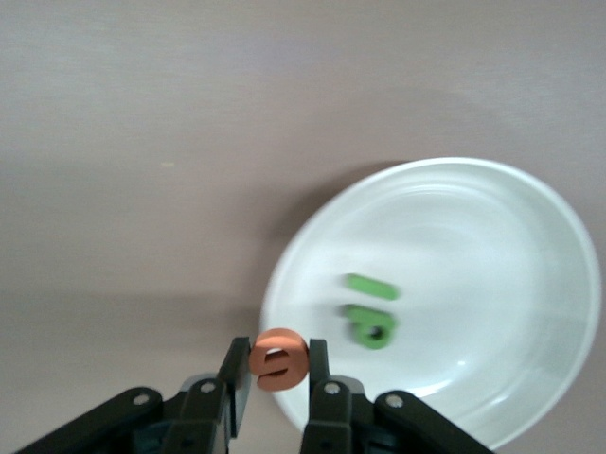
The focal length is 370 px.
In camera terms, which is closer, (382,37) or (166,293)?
(382,37)

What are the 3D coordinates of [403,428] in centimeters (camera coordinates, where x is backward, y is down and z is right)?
(-9.8, 5.4, 2.6)

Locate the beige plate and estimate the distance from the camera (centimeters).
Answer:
[493,245], 22.3 centimeters

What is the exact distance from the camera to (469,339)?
0.785ft

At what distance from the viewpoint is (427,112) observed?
20.7 cm

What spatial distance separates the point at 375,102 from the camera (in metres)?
0.204

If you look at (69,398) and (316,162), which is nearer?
(316,162)

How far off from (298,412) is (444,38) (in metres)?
0.234

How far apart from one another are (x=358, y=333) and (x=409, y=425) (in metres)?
0.130

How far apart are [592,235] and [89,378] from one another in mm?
334

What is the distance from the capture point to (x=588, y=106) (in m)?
0.213

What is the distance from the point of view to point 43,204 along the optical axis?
20.2cm

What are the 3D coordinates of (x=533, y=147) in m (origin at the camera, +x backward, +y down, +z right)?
(-0.217, -0.049, 0.136)

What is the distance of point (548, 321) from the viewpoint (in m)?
0.231

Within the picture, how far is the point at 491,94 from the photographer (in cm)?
20.7

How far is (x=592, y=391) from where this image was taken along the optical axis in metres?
0.260

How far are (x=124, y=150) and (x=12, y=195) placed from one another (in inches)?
2.63
